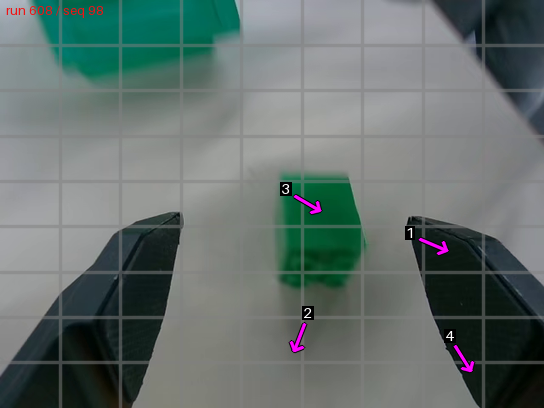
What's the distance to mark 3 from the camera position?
13.3 cm.
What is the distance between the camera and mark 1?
8.2 cm.
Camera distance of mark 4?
7.1 cm.
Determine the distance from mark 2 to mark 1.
7.3 cm.
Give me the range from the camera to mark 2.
12.8 cm.
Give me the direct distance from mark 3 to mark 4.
7.5 cm.
